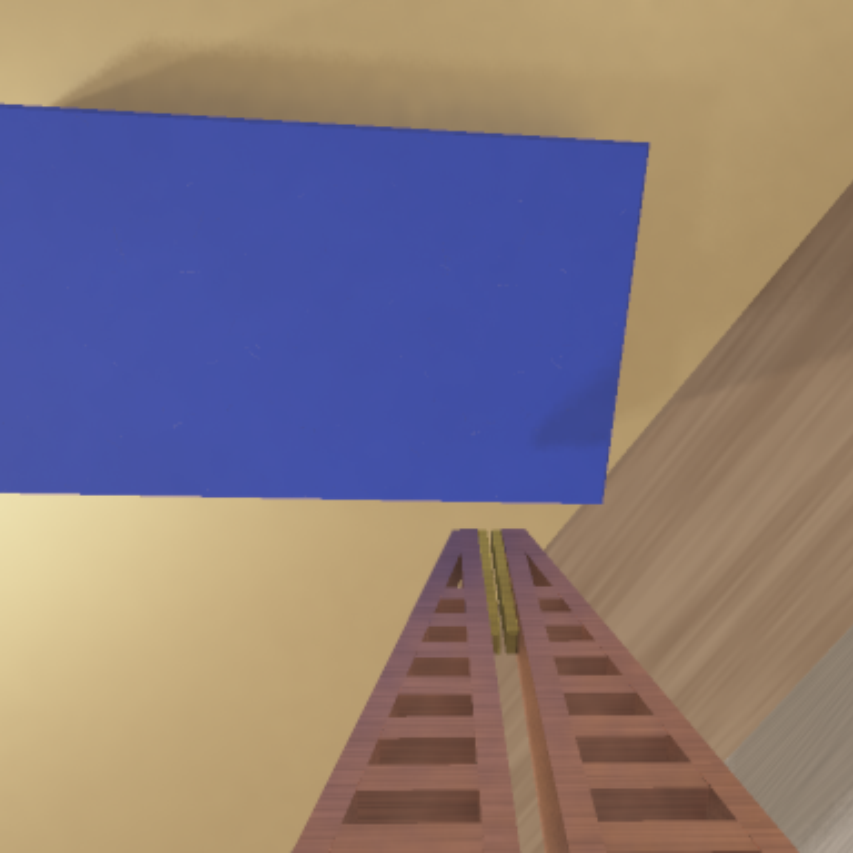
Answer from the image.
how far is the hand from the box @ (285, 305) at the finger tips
Roughly 64 millimeters.
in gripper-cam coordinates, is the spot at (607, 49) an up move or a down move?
Up.
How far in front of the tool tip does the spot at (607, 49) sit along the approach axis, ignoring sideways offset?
Roughly 79 millimeters.
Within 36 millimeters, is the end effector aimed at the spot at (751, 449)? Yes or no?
No.
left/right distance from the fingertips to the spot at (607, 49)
Right 33 millimeters.
